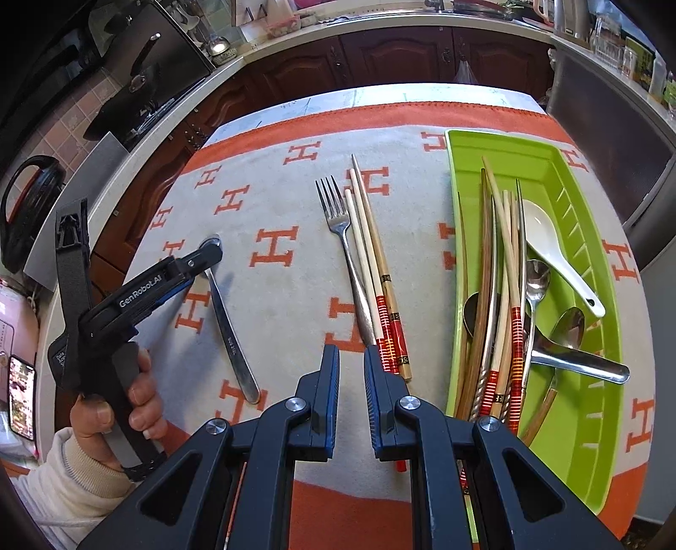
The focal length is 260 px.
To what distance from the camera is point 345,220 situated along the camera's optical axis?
228 mm

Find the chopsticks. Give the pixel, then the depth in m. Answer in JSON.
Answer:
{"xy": [376, 270], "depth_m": 0.195}

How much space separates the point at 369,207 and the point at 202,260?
0.501 feet

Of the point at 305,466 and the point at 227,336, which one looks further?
the point at 227,336

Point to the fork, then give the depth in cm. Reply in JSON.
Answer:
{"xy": [347, 254], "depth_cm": 21.2}

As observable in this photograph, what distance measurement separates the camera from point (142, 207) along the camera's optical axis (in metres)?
0.414

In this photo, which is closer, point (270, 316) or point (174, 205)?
point (270, 316)

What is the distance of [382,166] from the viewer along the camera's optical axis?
0.824 ft

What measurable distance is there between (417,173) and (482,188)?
0.071 m

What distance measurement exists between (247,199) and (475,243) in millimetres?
255

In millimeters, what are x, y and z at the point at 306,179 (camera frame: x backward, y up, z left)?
(-270, 125, 48)

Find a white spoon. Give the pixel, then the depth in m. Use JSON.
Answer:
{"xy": [549, 249], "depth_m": 0.155}

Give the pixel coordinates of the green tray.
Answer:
(592, 237)

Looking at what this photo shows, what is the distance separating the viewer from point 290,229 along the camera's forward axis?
0.242 meters

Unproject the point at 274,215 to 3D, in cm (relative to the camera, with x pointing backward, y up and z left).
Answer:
(-25.8, 8.0, 8.0)

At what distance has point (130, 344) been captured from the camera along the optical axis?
0.452 ft

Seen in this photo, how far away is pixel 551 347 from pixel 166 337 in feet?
1.139

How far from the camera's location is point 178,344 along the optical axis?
220mm

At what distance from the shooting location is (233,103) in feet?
2.061

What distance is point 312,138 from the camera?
310 millimetres

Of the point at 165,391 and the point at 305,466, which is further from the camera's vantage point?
the point at 165,391
